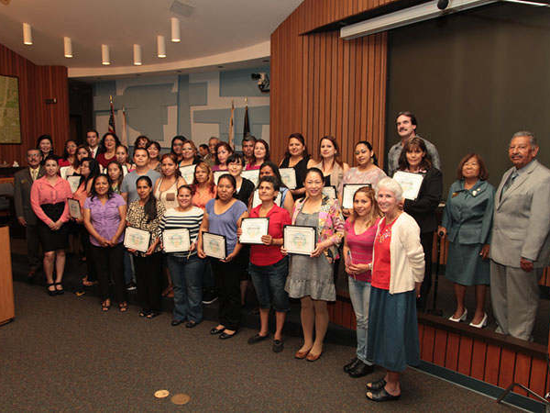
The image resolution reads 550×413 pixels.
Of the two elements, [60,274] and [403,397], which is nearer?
[403,397]

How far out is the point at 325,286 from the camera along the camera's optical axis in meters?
3.04

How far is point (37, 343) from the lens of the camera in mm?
3458

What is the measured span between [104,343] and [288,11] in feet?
16.9

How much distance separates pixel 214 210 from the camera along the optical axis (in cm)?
357

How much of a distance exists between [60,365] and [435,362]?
2.84m

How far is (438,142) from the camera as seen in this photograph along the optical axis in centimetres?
515

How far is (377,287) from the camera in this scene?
2565 mm

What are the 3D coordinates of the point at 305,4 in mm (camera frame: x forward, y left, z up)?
(5845, -436, 2878)

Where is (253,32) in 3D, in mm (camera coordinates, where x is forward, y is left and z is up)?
(7008, 369, 2970)

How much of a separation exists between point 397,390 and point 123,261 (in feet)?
9.35

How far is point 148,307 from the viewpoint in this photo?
4073mm

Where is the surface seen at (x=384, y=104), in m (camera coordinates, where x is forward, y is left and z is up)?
(5.52, -1.47, 1.37)

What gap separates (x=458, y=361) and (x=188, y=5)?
19.3ft

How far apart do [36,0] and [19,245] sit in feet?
12.5

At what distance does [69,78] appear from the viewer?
10.4 m

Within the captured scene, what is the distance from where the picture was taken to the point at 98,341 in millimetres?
3496

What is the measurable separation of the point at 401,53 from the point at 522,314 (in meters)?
3.79

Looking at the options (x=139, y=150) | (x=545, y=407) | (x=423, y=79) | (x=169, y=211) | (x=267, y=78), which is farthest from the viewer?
(x=267, y=78)

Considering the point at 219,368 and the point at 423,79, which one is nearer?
the point at 219,368

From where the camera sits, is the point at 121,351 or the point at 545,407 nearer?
the point at 545,407

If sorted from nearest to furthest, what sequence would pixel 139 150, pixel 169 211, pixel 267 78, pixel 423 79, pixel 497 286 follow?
1. pixel 497 286
2. pixel 169 211
3. pixel 139 150
4. pixel 423 79
5. pixel 267 78

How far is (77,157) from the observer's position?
521cm
